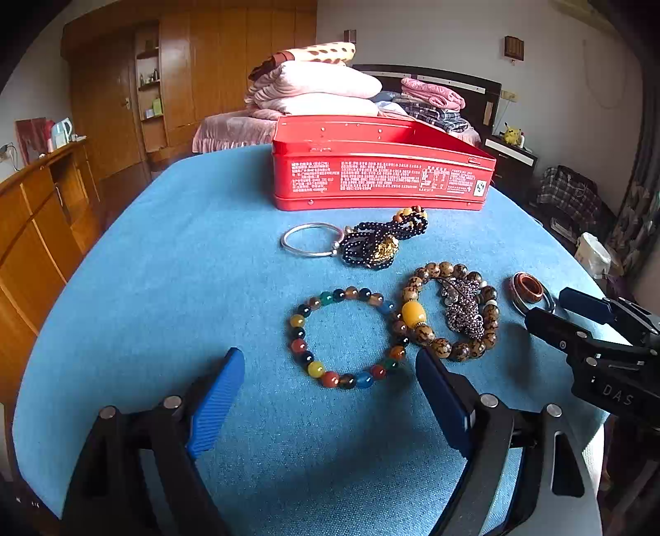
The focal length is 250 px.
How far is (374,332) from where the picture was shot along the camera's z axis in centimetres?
13.4

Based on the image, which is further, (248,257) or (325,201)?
(325,201)

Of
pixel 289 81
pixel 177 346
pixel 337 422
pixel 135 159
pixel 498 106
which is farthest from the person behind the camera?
pixel 135 159

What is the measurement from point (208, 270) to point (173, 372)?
8.2 cm

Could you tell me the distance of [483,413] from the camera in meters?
0.061

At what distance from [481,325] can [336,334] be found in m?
0.085

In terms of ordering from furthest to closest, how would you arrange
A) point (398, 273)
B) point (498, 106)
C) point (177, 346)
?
point (498, 106) > point (398, 273) > point (177, 346)

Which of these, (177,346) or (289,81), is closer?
(177,346)

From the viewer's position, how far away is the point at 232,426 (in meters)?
0.093

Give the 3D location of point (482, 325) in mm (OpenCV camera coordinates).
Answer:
(91, 27, 129)

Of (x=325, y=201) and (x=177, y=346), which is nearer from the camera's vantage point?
(x=177, y=346)

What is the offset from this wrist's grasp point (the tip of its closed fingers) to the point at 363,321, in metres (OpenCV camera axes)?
(0.019, -0.012, 0.009)

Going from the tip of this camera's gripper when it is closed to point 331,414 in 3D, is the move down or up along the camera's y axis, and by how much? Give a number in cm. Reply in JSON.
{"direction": "down", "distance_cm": 2.5}

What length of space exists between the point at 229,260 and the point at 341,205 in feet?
0.390

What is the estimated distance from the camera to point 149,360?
11.2cm

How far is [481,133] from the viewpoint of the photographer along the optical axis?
178.0 cm

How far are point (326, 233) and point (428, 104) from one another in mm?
1826

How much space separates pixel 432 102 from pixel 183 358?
1.933 m

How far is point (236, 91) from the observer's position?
8.066ft

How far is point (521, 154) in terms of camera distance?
4.564 feet

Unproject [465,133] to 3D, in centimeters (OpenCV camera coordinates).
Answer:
(109.2, -118.7, 157.3)

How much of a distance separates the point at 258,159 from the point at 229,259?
0.262m

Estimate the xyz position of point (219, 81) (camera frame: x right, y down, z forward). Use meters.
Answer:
(-1.399, -2.525, 2.224)

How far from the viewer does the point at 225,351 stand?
0.122 metres

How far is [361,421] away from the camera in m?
0.099

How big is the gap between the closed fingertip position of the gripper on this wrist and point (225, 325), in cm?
6.0

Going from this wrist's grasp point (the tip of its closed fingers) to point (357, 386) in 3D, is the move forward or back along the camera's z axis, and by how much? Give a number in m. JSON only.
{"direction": "back", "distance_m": 0.019}
